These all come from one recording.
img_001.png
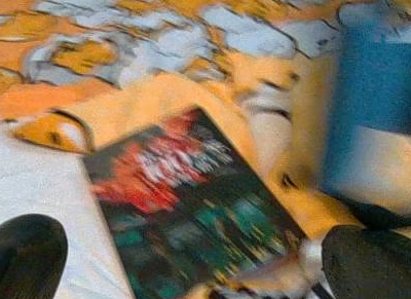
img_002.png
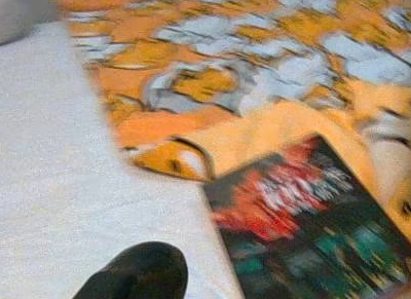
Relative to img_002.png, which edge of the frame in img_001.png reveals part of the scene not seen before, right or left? right
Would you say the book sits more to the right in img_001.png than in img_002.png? no
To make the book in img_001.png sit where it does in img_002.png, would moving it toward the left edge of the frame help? no
